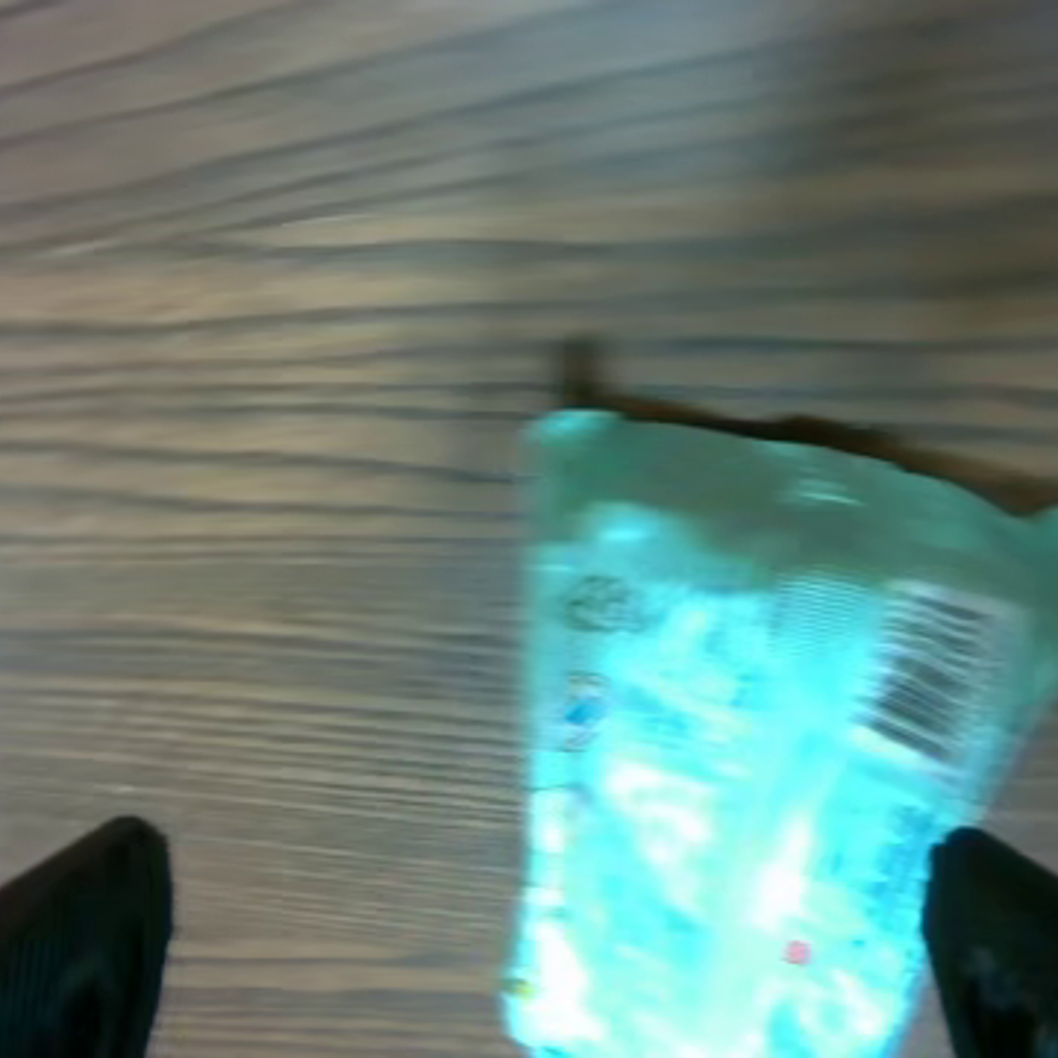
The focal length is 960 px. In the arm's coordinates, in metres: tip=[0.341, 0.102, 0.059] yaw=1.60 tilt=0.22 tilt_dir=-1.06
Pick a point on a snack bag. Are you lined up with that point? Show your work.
Snack bag: at (815, 630)
Where the gripper would land: (622, 600)
Offset right in the image ~ 0.027 m
Offset up in the image ~ -0.001 m
Image right, in the arm's axes = (cos(yaw), sin(yaw)) = (cos(1.60), sin(1.60)) = (-0.029, 1.000)
Image up, in the arm's axes = (-sin(yaw), cos(yaw)) = (-1.000, -0.029)
Move = offset right * image right + offset up * image up = 0.027 * (-0.029, 1.000) + (-0.001) * (-1.000, -0.029) = (0.000, 0.027) m
Goal = tip + move = (0.341, 0.102) + (0.000, 0.027) = (0.341, 0.129) m
Length of the move = sqrt(0.000**2 + 0.027**2) = 0.027 m
Lined up (within 0.02 m)? 0.027 >= 0.02, so no
